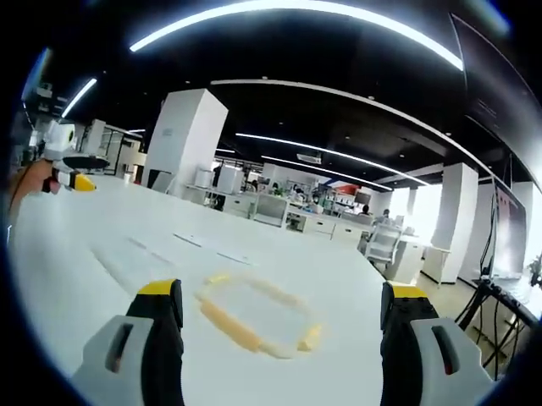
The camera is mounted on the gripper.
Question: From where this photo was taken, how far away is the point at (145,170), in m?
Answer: 2.814 m.

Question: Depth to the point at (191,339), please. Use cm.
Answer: 16.7 cm.

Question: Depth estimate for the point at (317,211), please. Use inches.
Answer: 130.3 in.

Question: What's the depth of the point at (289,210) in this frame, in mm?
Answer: 2470 mm.

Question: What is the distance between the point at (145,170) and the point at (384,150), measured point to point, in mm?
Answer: 5714 mm.

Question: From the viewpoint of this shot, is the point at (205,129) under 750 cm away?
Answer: Yep.

